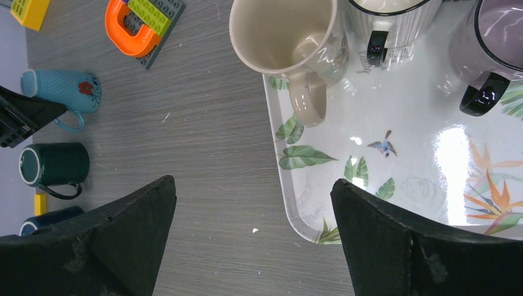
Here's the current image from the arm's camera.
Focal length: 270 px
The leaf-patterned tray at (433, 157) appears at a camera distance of 29 cm.
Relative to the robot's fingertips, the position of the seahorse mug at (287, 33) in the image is higher.
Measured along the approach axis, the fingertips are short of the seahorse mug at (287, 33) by 22 cm.
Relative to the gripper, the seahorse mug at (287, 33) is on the right.
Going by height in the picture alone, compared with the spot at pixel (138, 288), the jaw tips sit higher.
